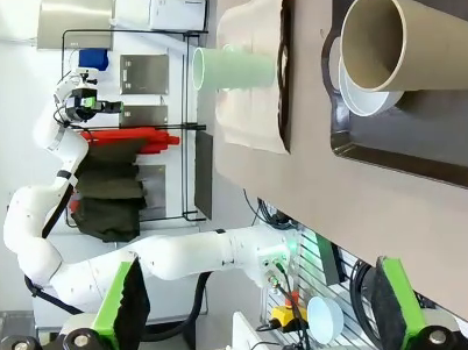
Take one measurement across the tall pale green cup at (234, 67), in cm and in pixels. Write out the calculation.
Real size ~ 8.2 cm
Edge pixels: (233, 46), (235, 87)
Size in pixels = sqrt((235 - 233)**2 + (87 - 46)**2) = 41 px
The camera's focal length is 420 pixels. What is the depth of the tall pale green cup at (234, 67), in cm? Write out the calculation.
Distance from the camera = focal length * real size / size in pixels = 420 * 8.2 / 41 = 84.0 cm
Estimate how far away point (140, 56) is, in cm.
421.0
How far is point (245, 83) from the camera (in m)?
0.867
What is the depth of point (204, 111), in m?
4.342
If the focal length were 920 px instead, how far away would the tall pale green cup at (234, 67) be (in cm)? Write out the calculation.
Distance from the camera = focal length * real size / size in pixels = 920 * 8.2 / 41 = 184.0 cm
